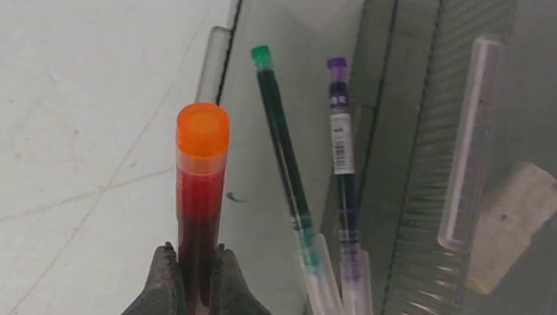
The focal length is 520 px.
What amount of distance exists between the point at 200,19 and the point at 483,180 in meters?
0.210

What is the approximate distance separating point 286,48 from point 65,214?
17.1 cm

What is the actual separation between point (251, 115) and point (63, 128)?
0.115 meters

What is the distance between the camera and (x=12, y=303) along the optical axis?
280 millimetres

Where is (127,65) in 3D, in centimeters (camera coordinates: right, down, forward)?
(-9.3, -5.6, 31.0)

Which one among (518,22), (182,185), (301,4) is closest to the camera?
(182,185)

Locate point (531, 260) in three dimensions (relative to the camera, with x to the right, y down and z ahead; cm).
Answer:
(10.0, 4.2, 22.0)

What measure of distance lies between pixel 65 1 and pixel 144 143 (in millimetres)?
99

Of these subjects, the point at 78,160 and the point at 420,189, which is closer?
the point at 420,189

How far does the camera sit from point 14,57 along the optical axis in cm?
29.4

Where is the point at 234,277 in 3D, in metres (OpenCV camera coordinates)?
(-0.010, 0.027, 0.116)

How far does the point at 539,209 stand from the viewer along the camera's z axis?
0.722ft

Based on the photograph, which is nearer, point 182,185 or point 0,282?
point 182,185

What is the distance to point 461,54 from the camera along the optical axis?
205 millimetres

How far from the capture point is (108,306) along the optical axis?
0.293m

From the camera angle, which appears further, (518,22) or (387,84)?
(387,84)

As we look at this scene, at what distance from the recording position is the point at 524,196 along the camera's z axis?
21.9cm

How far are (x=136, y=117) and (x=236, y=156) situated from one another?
0.214ft

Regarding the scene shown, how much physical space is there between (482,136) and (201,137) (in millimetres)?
112

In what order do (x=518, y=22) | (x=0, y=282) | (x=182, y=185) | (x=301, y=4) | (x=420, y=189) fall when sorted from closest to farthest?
(x=182, y=185) → (x=518, y=22) → (x=420, y=189) → (x=0, y=282) → (x=301, y=4)

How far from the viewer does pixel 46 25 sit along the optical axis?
0.301 metres

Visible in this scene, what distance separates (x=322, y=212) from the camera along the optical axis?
32.6 centimetres

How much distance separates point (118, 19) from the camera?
12.25 inches
